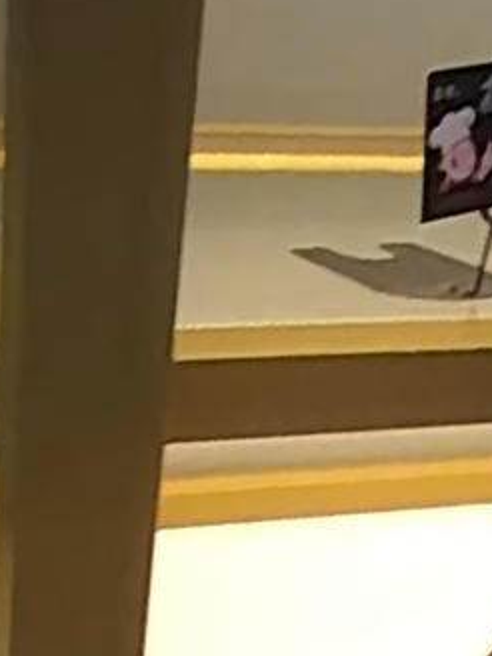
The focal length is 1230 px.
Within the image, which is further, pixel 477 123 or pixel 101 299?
pixel 477 123

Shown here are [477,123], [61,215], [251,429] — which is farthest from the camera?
[477,123]

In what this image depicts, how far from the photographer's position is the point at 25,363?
34.7 cm

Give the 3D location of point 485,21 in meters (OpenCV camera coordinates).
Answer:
(0.221, -0.284, 1.236)

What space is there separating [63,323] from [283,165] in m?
0.539

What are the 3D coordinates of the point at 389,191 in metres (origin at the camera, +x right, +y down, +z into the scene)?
(0.100, -0.096, 0.917)

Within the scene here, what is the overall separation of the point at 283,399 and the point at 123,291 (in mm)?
83

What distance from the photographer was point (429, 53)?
1.216 meters

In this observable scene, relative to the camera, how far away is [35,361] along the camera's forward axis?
1.144 feet

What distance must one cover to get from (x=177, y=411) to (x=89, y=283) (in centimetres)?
6.4

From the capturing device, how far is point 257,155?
2.801 ft

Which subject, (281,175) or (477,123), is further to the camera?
(281,175)

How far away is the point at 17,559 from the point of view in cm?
37.5

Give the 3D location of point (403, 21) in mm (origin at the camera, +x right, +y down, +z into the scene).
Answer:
(137, -270, 1165)

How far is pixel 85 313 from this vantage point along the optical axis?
1.142 ft

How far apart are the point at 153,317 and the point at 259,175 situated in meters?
0.508

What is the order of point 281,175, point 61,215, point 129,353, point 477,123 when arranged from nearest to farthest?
point 61,215, point 129,353, point 477,123, point 281,175

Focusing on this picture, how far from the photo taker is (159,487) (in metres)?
0.398

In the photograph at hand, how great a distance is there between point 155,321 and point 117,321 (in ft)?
0.045

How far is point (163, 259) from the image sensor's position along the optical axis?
35.2 cm

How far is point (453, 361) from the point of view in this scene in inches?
17.07

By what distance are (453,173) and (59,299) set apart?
191 millimetres

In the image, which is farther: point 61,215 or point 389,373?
point 389,373
